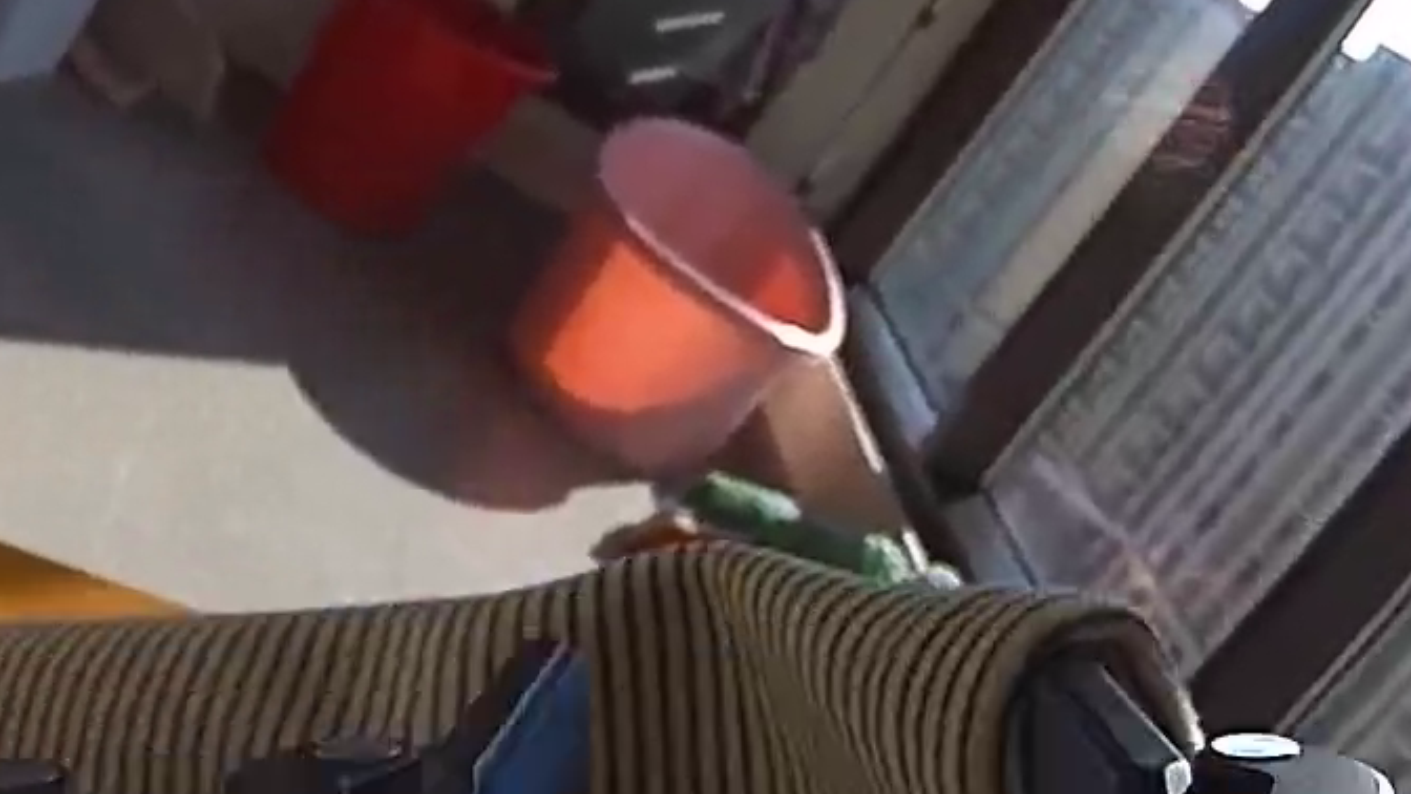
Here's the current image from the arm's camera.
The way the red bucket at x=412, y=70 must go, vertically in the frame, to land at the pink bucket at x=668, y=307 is down.
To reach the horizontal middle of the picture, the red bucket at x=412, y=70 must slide right.
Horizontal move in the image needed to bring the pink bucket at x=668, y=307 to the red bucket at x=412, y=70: left.
